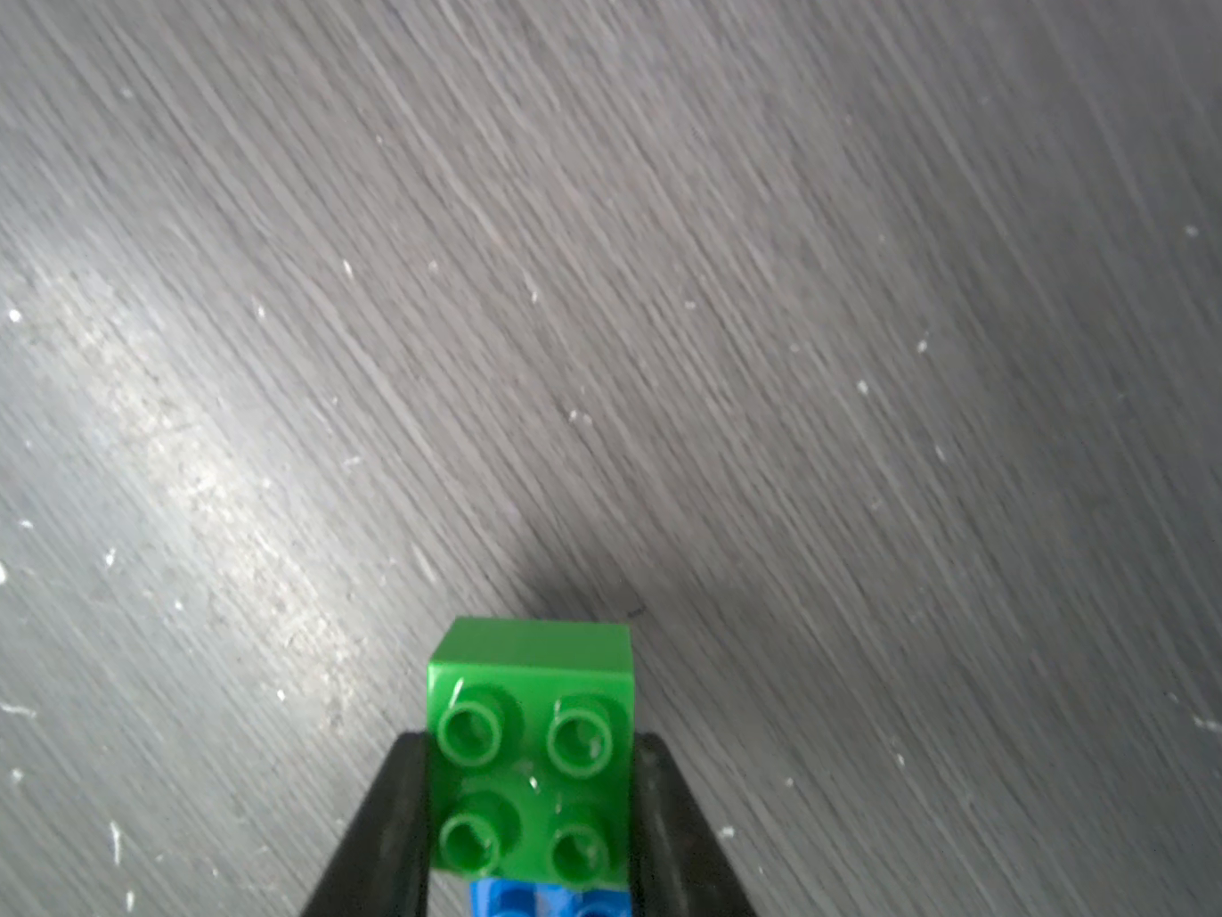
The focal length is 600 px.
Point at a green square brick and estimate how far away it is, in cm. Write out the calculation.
Location: (532, 687)
Edge pixels: (433, 750), (631, 757)
Span in pixels = sqrt((631 - 433)^2 + (757 - 750)^2) = 198 px
Actual span ≈ 2.9 cm
Distance from the camera = focal length * actual span / span in pixels = 600 * 2.9 / 198 = 8.8 cm
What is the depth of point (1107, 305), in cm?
12.4
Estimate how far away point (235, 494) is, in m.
0.127
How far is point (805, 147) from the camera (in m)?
0.120
